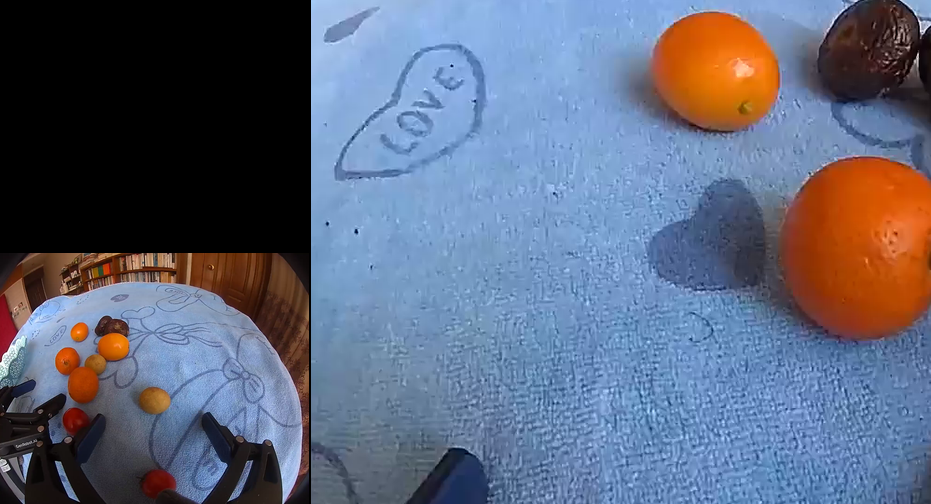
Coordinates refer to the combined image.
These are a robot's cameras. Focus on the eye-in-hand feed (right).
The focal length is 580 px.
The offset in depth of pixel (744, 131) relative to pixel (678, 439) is 0.060 metres.
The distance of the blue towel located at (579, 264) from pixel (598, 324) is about 0.020 metres.
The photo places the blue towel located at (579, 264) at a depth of 0.147 metres.
